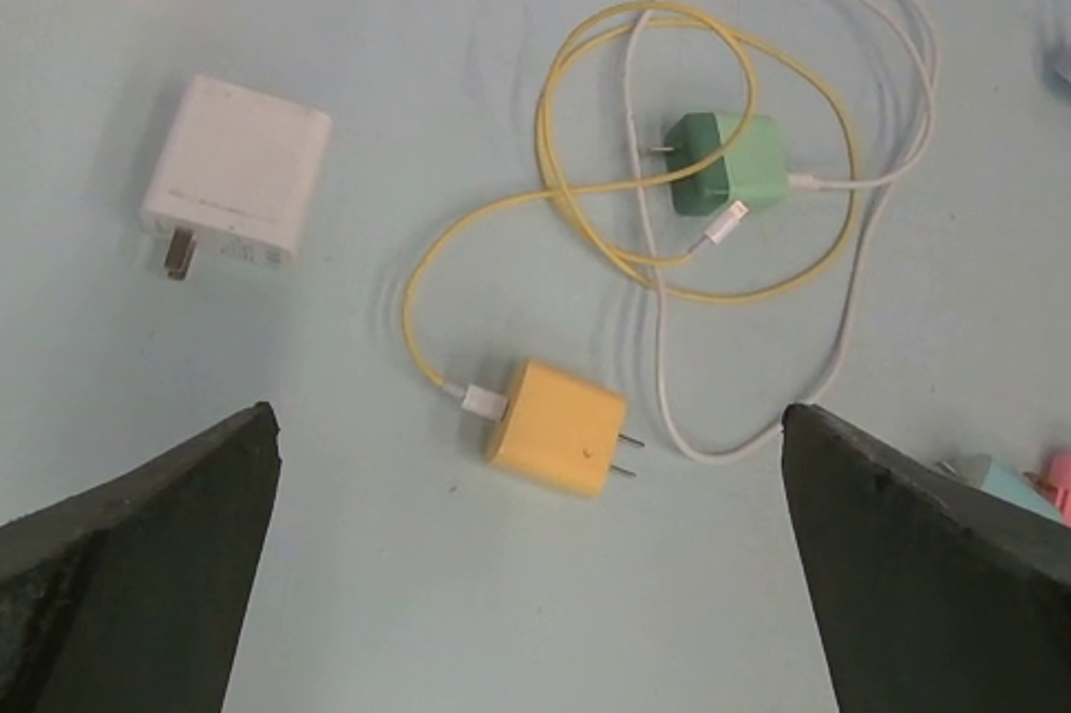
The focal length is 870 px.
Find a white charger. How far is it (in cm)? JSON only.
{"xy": [244, 155], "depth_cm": 30.5}
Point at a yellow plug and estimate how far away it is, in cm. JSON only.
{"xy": [557, 435], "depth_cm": 31.6}
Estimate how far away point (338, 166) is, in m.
0.34
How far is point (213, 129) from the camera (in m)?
0.30
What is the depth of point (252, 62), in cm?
34.6
